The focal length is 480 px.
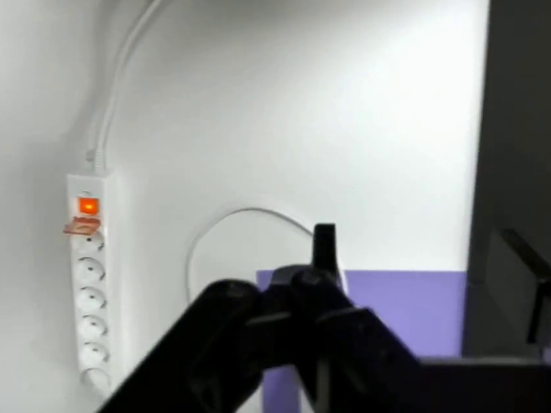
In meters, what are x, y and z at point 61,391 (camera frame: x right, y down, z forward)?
(-0.315, 0.276, 0.758)

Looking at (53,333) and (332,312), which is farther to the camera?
(53,333)

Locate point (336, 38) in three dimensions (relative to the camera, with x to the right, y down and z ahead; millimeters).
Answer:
(73, -201, 564)

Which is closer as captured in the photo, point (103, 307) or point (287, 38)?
point (287, 38)

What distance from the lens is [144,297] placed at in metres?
0.695

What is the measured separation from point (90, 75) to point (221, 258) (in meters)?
0.278

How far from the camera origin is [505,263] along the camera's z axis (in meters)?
0.148

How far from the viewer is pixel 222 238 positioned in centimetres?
65.6

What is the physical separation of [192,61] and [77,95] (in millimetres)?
145

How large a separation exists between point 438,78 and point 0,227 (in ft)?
1.954

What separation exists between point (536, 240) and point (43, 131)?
661 mm

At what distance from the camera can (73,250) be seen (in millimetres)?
636

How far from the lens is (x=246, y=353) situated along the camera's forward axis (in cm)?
11.6

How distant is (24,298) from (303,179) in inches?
16.64

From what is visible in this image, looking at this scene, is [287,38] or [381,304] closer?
[287,38]

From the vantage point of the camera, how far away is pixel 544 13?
540 mm

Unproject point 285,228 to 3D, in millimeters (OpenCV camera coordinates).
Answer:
(15, 29, 647)

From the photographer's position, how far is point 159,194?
64.0 centimetres

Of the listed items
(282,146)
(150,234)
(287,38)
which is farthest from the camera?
(150,234)

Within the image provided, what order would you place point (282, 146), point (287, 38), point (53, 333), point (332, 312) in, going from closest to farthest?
point (332, 312) < point (287, 38) < point (282, 146) < point (53, 333)

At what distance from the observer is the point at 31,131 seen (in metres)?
0.624

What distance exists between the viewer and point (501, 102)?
1.893 ft

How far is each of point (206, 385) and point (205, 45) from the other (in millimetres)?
535
